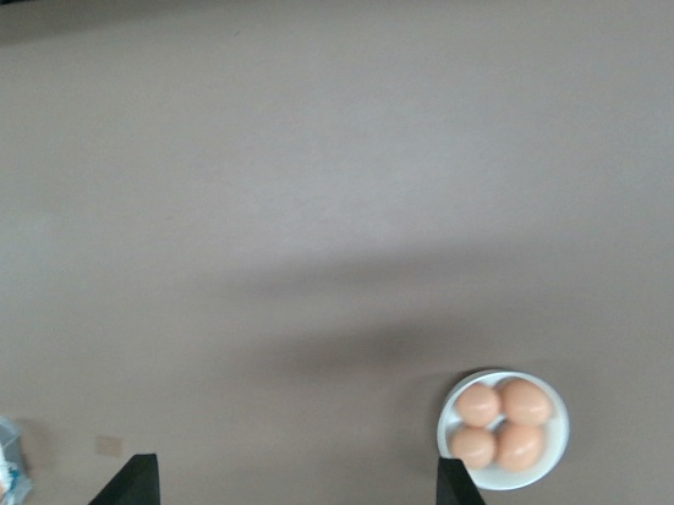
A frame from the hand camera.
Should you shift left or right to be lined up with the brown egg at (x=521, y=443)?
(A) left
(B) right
B

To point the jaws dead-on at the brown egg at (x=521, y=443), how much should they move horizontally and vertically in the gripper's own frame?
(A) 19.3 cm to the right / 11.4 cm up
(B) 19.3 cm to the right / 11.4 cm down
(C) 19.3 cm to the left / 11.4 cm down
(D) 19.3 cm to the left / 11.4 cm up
B

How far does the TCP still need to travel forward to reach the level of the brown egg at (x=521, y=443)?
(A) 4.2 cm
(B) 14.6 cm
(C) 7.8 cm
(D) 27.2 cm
D

